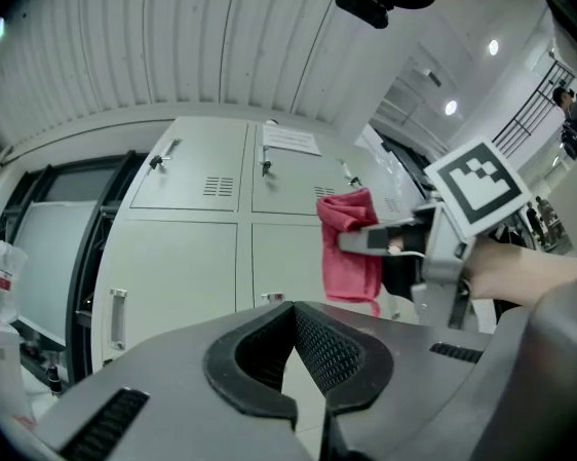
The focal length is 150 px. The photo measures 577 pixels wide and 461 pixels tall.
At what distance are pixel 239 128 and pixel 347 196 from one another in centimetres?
52.0

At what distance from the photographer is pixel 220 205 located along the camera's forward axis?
328mm

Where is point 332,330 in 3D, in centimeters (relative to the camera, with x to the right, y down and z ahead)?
(2.2, 5.2, 7.1)

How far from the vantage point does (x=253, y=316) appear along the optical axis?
8.5cm

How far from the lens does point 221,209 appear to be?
32.5 centimetres

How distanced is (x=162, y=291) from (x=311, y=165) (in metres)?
0.510

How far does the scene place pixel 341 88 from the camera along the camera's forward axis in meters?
1.152

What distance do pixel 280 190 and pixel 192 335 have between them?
0.370m

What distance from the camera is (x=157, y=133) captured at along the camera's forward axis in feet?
3.528

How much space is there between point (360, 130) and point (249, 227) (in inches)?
64.96

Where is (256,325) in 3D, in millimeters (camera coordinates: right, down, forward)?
(-17, 51, 74)

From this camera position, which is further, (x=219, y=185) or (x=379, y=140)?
(x=379, y=140)

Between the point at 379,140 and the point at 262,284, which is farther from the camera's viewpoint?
the point at 379,140

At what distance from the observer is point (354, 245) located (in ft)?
0.547

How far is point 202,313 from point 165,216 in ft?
0.703

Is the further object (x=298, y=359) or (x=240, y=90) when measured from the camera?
(x=240, y=90)

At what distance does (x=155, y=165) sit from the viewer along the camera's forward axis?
11.63 inches

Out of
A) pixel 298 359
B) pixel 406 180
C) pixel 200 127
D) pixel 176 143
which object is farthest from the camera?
pixel 406 180

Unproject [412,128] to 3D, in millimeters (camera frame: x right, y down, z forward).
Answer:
(3682, -3005, 3359)

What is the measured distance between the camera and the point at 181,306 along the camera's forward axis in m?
0.218

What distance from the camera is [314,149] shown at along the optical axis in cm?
53.8

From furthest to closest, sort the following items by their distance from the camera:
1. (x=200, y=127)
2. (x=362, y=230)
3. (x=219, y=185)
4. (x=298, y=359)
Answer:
(x=200, y=127), (x=219, y=185), (x=298, y=359), (x=362, y=230)

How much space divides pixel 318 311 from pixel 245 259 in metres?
0.222
